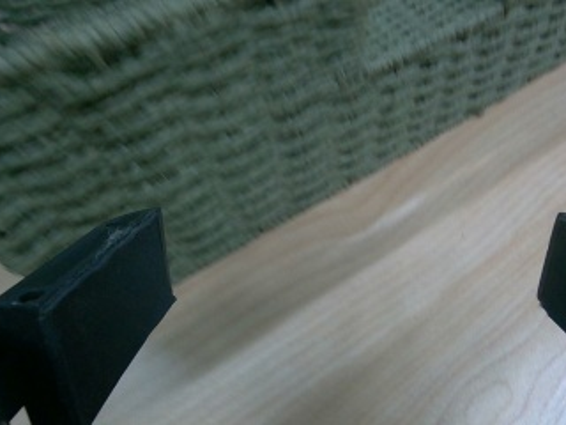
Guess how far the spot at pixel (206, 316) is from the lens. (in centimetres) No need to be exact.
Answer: About 18 centimetres from the camera.
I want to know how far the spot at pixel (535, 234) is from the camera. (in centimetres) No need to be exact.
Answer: It's 18 centimetres away.
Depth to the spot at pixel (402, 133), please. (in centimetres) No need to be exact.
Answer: 20 centimetres.
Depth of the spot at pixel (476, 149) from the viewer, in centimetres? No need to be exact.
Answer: Its depth is about 22 centimetres.
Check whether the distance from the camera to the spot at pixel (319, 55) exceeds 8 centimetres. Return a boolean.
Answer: True
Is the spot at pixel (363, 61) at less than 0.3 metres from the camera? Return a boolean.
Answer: True
